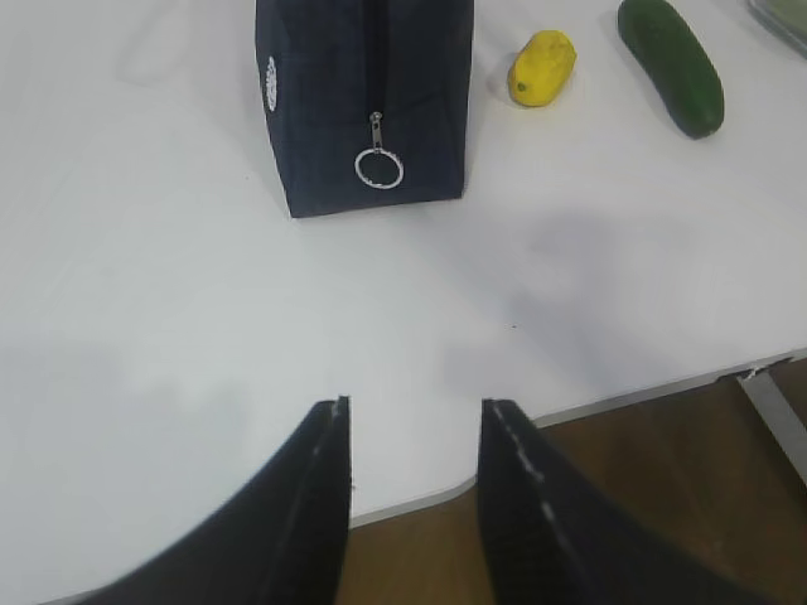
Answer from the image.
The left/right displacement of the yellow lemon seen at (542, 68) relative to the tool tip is 10.0 cm to the right.
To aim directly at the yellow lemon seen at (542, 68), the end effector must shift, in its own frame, up.
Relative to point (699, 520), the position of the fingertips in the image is higher.
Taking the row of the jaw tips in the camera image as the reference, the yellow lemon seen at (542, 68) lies above it.
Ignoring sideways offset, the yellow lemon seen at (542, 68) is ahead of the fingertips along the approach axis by 39.4 cm.
